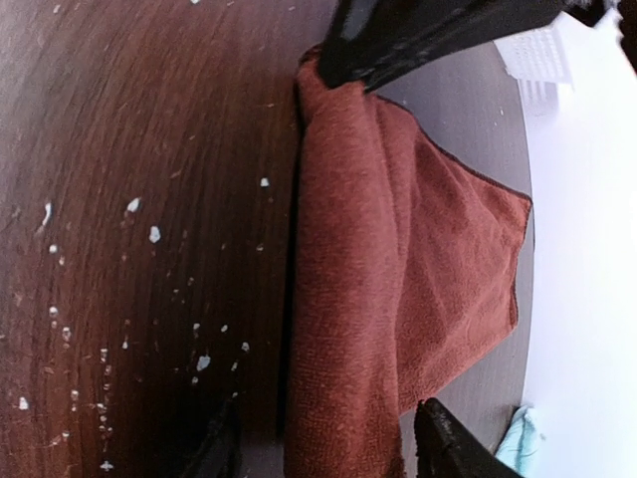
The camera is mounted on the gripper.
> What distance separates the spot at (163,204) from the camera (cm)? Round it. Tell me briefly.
Looks like 9 centimeters.
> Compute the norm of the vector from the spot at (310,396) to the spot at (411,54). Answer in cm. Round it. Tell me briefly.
The distance is about 11 centimeters.
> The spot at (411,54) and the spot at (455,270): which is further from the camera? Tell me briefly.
My answer is the spot at (455,270).
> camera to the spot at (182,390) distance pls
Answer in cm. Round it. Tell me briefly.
It's about 9 centimeters away.
